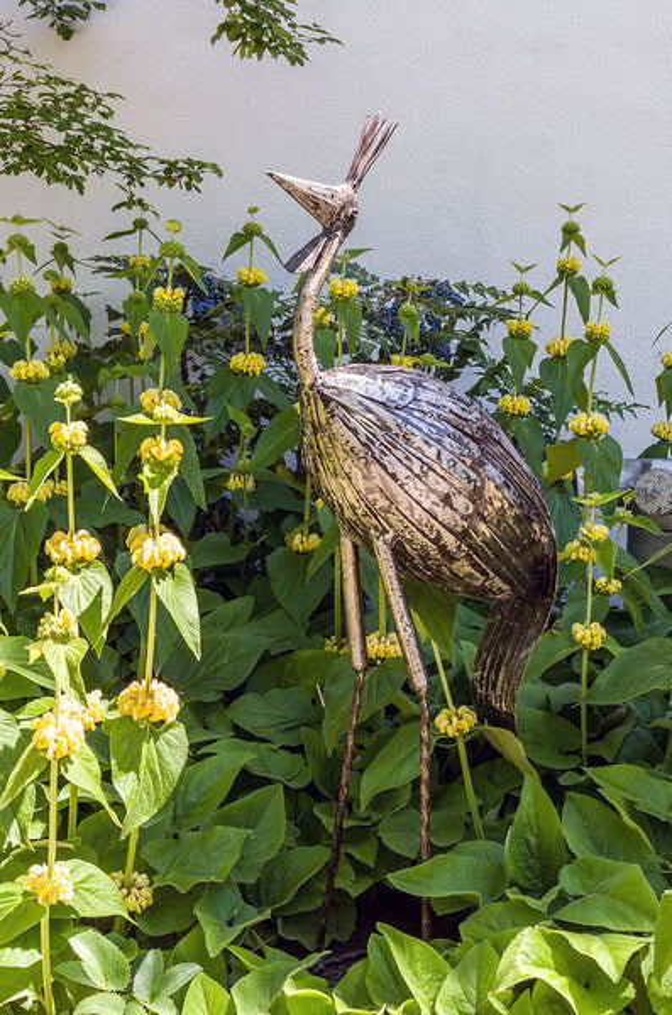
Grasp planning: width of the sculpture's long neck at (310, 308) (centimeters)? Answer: 2.5
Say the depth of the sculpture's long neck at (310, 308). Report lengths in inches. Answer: 81.2
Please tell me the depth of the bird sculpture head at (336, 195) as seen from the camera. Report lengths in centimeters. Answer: 205.2
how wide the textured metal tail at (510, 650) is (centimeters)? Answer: 7.2
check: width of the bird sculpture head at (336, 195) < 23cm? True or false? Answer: True.
